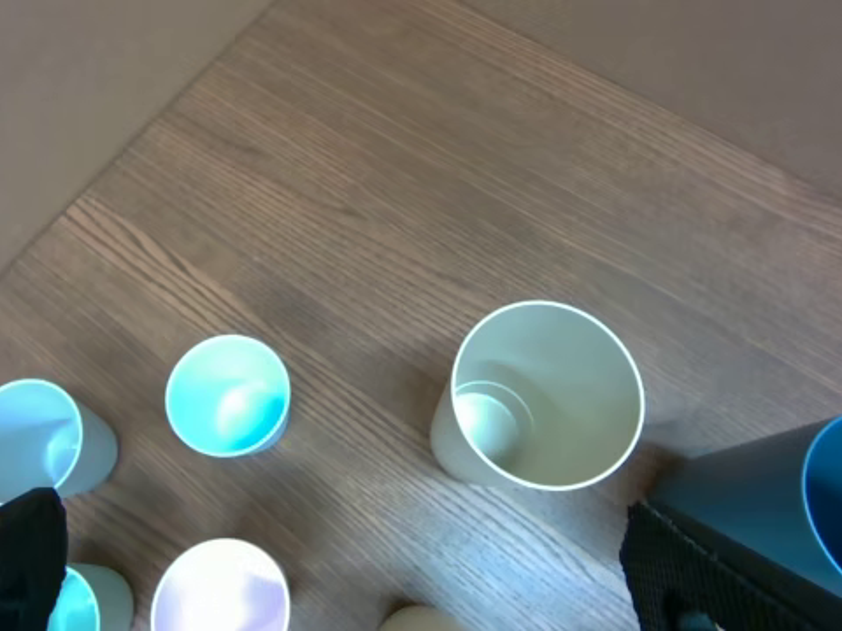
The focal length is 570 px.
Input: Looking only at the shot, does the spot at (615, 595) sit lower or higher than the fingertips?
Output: Lower.
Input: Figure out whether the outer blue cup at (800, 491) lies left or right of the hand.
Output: Right.
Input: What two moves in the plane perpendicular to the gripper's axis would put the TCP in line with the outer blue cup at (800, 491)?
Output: 20.7 cm right, then 11.3 cm down.
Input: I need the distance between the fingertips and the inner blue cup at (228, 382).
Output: 33.3 cm.
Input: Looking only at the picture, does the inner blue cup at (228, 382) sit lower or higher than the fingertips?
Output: Higher.
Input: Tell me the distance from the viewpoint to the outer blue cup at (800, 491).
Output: 25.8 cm.
